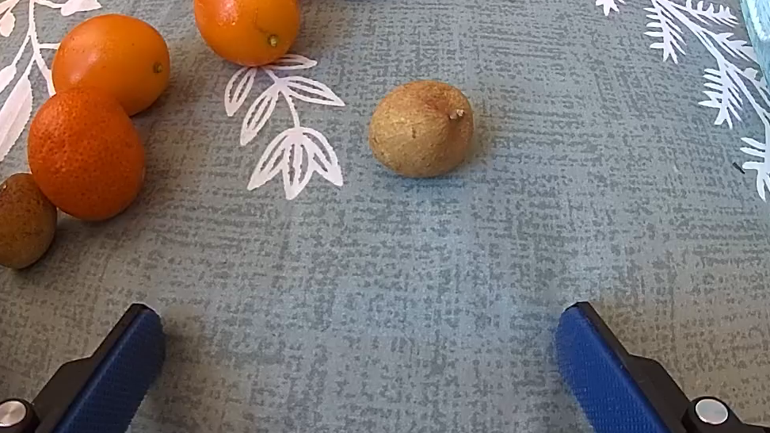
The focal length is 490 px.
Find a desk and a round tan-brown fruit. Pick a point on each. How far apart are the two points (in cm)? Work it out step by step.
Desk: pixel (439, 368), depth ≈ 10.5 cm
Round tan-brown fruit: pixel (421, 128), depth ≈ 12.2 cm
Difference across the image ≈ 5.6 cm
Depth difference = 12.2 − 10.5 = 1.7 cm
Total distance = √(difference across the image² + depth difference²) = √(5.6² + 1.7²) = 5.9 cm
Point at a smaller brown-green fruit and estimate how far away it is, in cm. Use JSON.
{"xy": [16, 220], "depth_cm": 11.2}
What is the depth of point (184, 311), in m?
0.115
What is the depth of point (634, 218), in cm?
12.4
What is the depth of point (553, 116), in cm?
14.9
